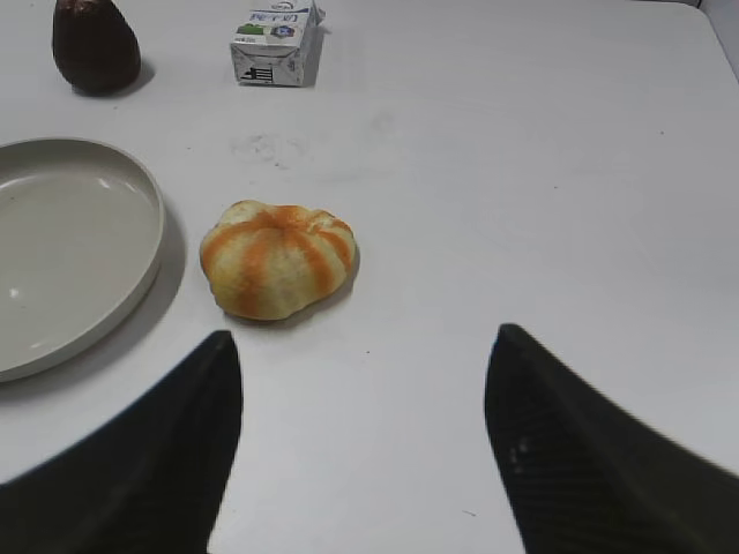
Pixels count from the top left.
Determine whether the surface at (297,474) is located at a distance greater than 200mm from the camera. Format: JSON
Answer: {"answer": true}
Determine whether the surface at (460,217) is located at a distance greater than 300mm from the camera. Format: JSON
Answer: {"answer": true}
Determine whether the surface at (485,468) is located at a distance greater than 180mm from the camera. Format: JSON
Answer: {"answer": true}
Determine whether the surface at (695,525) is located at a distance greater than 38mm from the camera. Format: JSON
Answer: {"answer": true}
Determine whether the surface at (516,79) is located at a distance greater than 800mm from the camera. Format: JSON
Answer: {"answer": false}
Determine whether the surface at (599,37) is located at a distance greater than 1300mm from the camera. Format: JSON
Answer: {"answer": false}
